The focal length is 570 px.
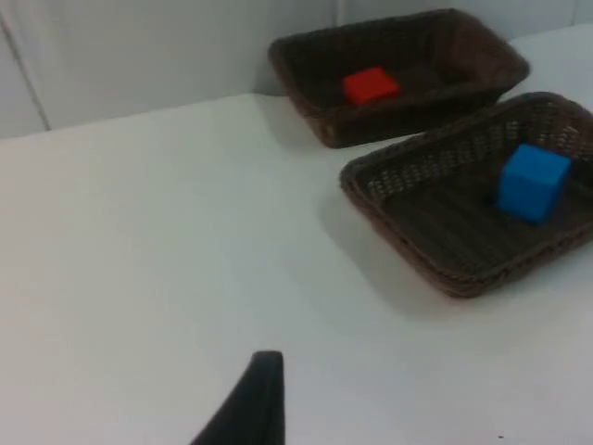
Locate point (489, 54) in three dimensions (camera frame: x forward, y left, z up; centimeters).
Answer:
(73.7, -24.4, 23.1)

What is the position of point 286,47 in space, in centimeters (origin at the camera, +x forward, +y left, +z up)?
(73.9, 1.7, 24.0)

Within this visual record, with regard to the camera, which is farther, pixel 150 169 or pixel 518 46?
pixel 518 46

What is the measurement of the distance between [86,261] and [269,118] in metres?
0.305

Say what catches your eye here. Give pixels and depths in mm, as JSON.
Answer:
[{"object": "red cube", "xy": [370, 83], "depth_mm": 675}]

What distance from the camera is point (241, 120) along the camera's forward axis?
74.6 cm

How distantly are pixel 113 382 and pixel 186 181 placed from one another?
0.862 ft

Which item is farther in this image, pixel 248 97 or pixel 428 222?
pixel 248 97

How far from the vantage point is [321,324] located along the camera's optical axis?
19.87 inches

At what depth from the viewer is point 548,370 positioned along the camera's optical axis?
467 millimetres

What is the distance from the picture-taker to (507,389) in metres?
0.455

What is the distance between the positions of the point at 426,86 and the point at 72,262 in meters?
0.491

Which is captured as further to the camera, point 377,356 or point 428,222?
point 428,222

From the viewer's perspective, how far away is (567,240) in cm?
49.7

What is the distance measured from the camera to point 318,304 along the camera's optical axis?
20.51 inches

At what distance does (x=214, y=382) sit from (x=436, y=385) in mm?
180

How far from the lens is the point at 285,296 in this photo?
0.529 metres

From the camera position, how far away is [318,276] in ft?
1.792
